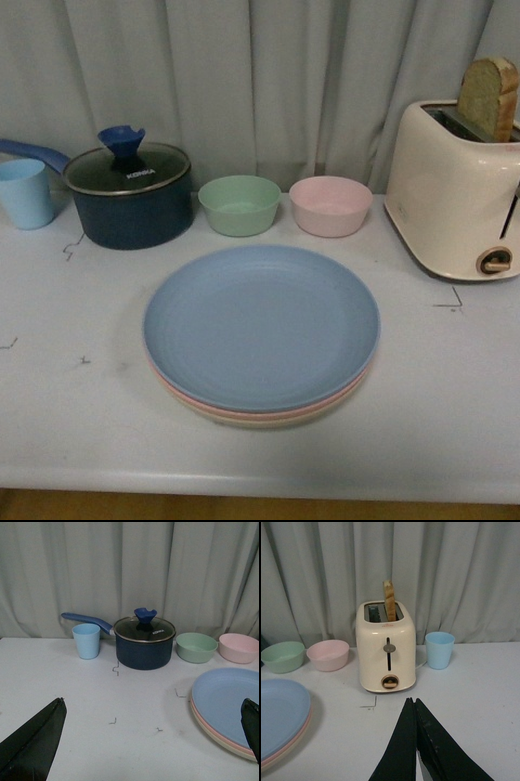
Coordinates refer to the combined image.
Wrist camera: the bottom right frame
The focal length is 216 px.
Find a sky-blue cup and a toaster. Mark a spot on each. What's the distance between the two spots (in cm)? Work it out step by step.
Sky-blue cup: pixel (439, 650), depth ≈ 52.4 cm
Toaster: pixel (386, 646), depth ≈ 41.1 cm
Difference across the image ≈ 12.9 cm
Depth difference = 52.4 - 41.1 = 11.3 cm
Distance = √(difference across the image² + depth difference²) = √(12.9² + 11.3²) = 17.1 cm
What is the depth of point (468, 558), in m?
0.526
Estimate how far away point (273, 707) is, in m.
0.413
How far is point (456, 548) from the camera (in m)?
0.513
